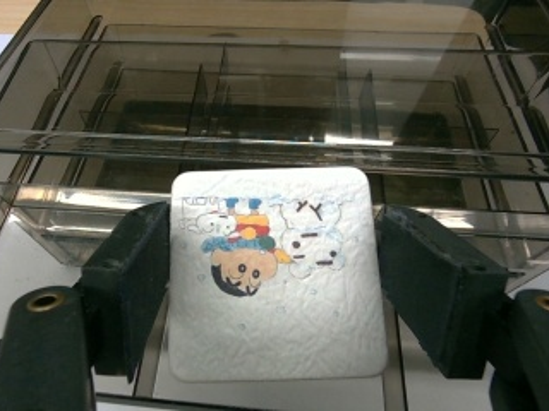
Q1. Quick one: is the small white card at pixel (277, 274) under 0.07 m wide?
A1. Yes.

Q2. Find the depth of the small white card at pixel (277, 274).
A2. The small white card at pixel (277, 274) sits about 0.086 m away.

